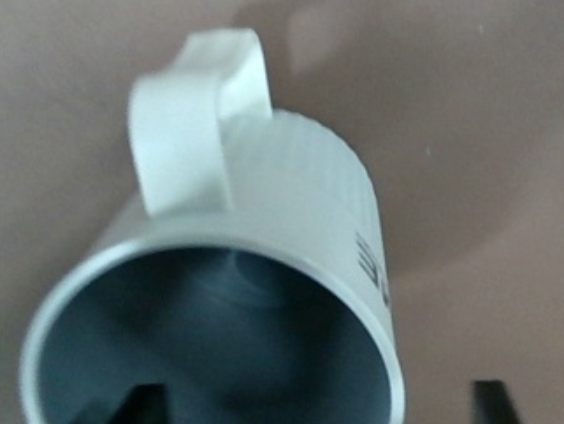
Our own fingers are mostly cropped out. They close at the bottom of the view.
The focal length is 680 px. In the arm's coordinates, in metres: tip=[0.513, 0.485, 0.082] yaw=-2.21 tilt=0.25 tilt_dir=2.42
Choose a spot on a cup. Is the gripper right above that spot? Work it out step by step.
Cup: pixel (252, 340)
Going straight down, the gripper lands at: (332, 319)
Offset right in the image ≈ -0.023 m
Offset up in the image ≈ -0.009 m
Image right, in the arm's axes = (cos(yaw), sin(yaw)) = (cos(-2.21), sin(-2.21)) = (-0.597, -0.803)
Image up, in the arm's axes = (-sin(yaw), cos(yaw)) = (0.803, -0.597)
Move = offset right × image right + offset up × image up = -0.023 × (-0.597, -0.803) + (-0.009) × (0.803, -0.597) = (0.007, 0.024) m
New position = tip + move = (0.513, 0.485) + (0.007, 0.024) = (0.520, 0.509) m
Distance to move = √(0.007² + 0.024²) = 0.025 m
Lined up (within 0.02 m)? 0.025 ≥ 0.02, so no
